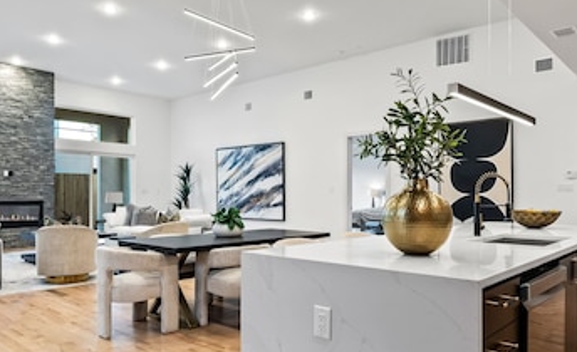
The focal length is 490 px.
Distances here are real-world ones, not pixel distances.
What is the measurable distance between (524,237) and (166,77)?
8754 mm

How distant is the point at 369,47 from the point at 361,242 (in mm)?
6264

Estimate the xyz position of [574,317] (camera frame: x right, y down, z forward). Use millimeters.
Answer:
(1352, 673, 2263)

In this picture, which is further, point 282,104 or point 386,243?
point 282,104

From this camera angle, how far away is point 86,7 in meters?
6.55

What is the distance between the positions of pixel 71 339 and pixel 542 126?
6068 millimetres

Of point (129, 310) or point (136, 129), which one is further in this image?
point (136, 129)

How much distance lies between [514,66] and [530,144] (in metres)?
1.10

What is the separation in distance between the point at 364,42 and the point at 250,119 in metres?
3.36

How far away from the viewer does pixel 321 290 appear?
167 centimetres

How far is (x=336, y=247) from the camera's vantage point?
213cm

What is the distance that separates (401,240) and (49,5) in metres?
6.32

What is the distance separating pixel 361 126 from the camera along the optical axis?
27.6ft

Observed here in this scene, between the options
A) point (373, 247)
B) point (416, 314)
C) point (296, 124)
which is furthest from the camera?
point (296, 124)

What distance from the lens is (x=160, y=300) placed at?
4.22m

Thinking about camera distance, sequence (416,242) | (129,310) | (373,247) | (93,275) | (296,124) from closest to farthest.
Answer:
(416,242), (373,247), (129,310), (93,275), (296,124)

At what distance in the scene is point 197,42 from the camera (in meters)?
7.98

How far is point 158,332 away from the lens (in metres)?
3.78

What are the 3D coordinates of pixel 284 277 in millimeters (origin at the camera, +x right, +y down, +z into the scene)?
(-15, 379, 1790)

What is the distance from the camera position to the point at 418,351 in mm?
1425

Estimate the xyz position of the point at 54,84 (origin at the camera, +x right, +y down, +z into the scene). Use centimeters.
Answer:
(-480, -184, 1032)

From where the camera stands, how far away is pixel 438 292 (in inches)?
54.7

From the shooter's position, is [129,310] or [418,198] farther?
[129,310]
